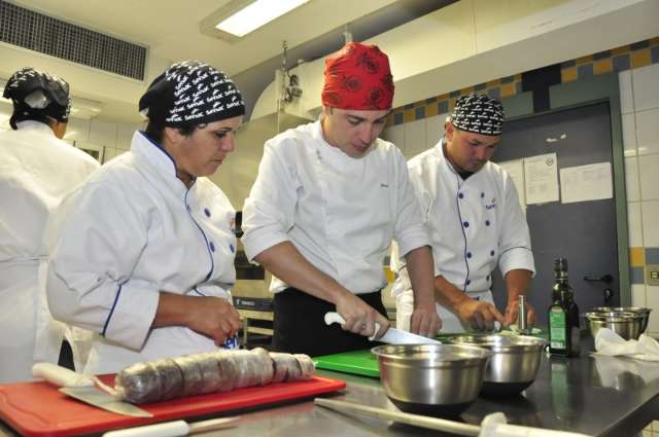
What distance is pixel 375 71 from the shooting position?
146 centimetres

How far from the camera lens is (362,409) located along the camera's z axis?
736 millimetres

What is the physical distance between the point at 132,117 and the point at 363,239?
121 inches

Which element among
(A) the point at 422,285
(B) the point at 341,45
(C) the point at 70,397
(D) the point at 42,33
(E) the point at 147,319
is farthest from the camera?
(B) the point at 341,45

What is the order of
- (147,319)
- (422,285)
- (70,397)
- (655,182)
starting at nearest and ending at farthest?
1. (70,397)
2. (147,319)
3. (422,285)
4. (655,182)

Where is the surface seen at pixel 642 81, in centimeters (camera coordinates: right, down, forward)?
(168, -73, 274)

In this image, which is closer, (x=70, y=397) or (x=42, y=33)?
(x=70, y=397)

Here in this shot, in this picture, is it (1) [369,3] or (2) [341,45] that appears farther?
(2) [341,45]

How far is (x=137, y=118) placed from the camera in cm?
401

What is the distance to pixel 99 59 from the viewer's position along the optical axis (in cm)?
337

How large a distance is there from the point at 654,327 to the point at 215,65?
338 centimetres

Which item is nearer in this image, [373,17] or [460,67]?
[460,67]

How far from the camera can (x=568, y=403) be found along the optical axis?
82 centimetres

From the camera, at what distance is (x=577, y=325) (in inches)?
51.9

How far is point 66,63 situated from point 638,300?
3.62m

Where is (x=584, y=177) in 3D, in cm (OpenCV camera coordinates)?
(147, -24, 295)

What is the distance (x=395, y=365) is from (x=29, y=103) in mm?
1612

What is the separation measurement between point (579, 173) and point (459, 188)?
4.58 feet

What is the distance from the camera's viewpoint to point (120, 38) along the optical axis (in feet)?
11.3

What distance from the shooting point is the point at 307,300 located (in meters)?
1.41

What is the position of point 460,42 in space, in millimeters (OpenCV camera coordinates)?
(732, -982, 2848)

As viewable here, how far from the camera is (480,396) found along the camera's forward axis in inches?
34.2

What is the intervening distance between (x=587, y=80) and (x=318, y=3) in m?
1.62
